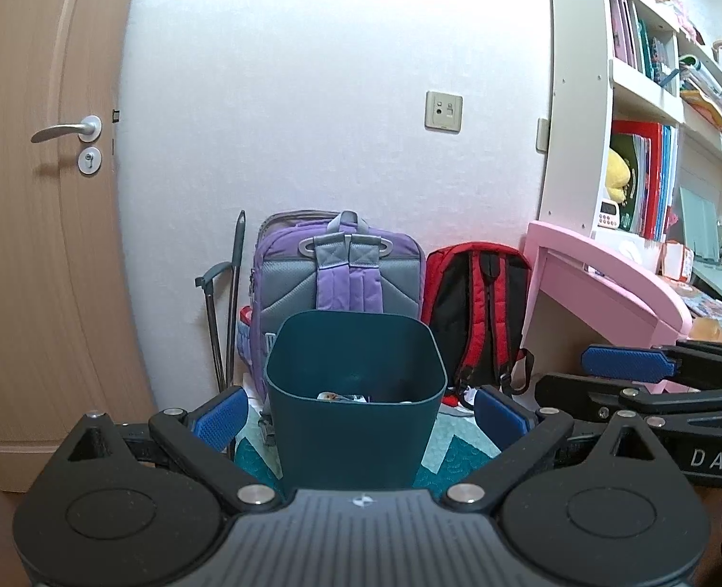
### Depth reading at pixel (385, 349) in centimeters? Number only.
59.3

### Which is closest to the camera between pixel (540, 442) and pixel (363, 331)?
pixel (540, 442)

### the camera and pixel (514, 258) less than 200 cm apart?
yes

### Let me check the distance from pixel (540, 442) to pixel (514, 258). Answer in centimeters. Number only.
79.3

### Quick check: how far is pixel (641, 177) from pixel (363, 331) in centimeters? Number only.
72.7

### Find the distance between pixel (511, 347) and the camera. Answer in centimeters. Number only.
80.8

